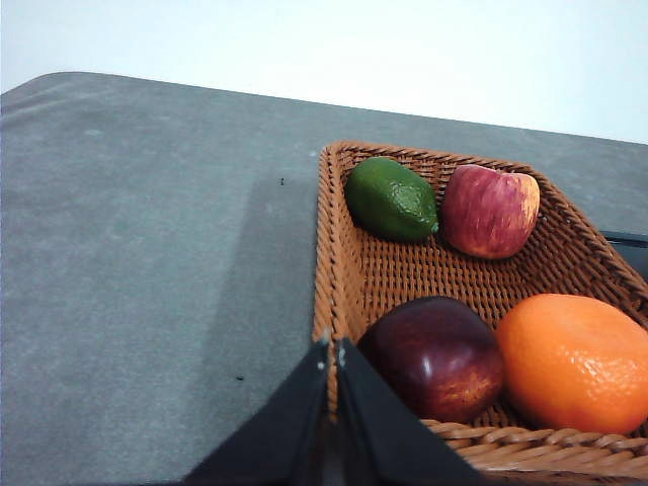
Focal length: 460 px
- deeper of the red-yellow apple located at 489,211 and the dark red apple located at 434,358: the red-yellow apple
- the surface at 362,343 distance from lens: 8.9 in
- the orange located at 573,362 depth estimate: 8.2 in
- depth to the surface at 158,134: 20.6 in
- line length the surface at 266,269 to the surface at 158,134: 10.9 in
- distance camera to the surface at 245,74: 27.1 in
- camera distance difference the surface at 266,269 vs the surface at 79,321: 2.6 in
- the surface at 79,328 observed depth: 10.7 in
